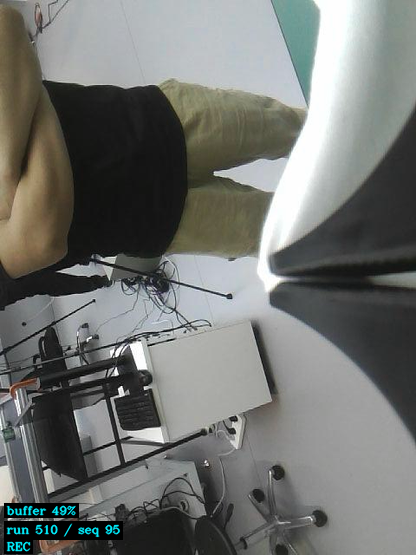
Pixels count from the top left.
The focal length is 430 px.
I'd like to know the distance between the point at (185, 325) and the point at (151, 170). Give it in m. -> 1.77
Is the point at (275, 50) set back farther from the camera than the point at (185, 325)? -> No
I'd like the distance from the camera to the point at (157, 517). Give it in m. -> 2.50
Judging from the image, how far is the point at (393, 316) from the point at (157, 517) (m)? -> 2.80
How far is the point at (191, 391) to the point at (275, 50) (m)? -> 1.39
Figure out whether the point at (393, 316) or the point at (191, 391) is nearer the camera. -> point at (393, 316)
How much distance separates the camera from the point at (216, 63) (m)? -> 1.96
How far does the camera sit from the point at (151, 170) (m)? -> 0.83
